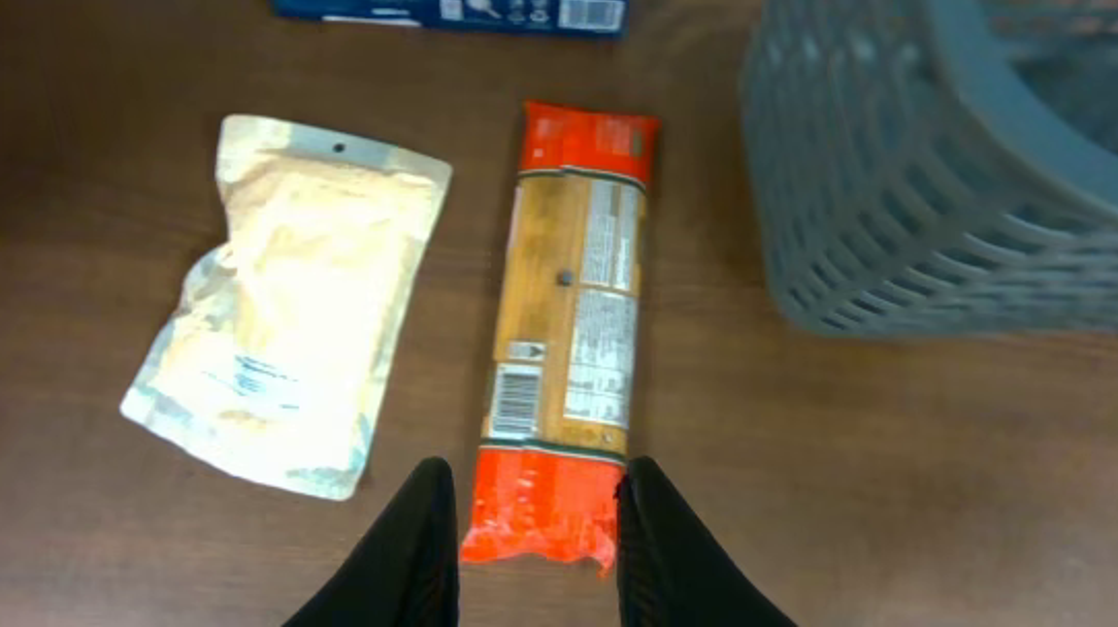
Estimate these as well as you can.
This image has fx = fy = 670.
the pasta packet measured length - 284 millimetres
width of the pasta packet in scene - 86 millimetres
